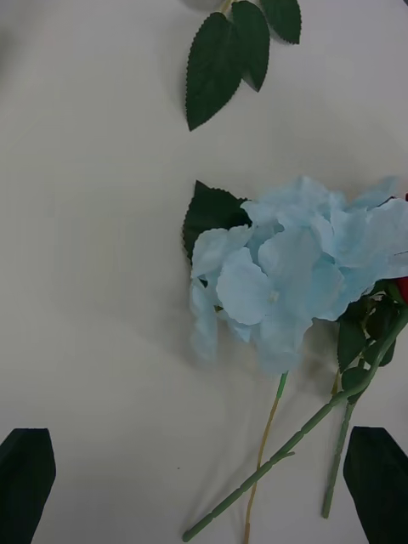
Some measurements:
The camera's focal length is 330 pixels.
Q1. Say the depth of point (223,299).
A1. 172 mm

Q2. Please verify whether the lens is less than 300 mm from point (47,44). (Y/N)
A2. Y

Q3. How far into the scene is point (306,508), counting from the camera?
A3. 305 mm

Q4. For my depth test, please say which of point (134,102) and point (395,18) is the farther object.
A4. Point (395,18)

Q5. Would you say point (75,342) sits under 100 mm away from the camera? (Y/N)
A5. N

Q6. Report the depth value at point (82,429).
A6. 231 mm

